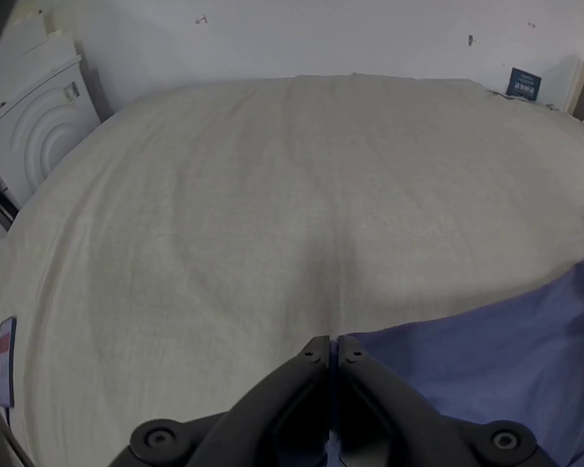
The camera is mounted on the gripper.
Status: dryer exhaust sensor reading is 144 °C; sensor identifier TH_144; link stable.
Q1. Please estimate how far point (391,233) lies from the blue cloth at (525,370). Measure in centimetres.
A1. 19.7 cm

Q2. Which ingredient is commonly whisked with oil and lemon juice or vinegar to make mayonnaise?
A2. Egg yolk

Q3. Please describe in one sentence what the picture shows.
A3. A black two-fingered gripper is positioned over a blue cloth lying on a wide surface covered with a beige sheet, with a white appliance at the upper left and a pale wall behind.

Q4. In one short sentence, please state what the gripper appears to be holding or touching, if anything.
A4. The gripper's fingertips appear to be at the edge of a blue cloth.

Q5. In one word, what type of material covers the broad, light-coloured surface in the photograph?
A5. Fabric

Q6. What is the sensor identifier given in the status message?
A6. TH_144

